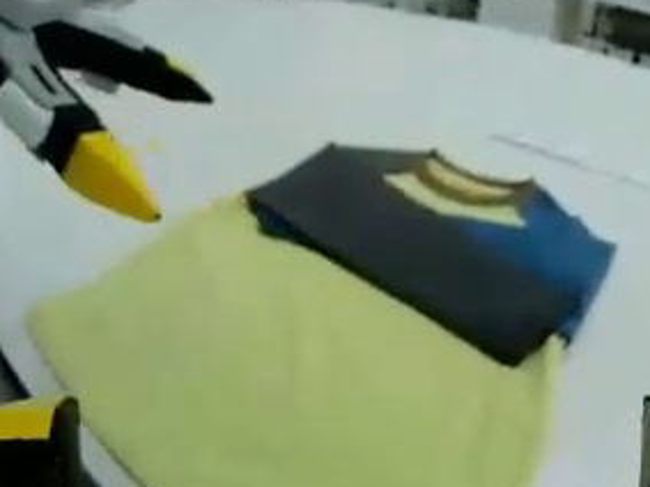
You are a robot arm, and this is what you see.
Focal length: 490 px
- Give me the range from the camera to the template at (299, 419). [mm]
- 291 mm
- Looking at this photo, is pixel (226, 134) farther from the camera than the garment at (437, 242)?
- yes
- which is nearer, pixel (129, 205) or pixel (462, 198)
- pixel (129, 205)
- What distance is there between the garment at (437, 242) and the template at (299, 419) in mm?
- 206 mm
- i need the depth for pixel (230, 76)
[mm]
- 798 mm
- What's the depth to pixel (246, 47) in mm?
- 945 mm
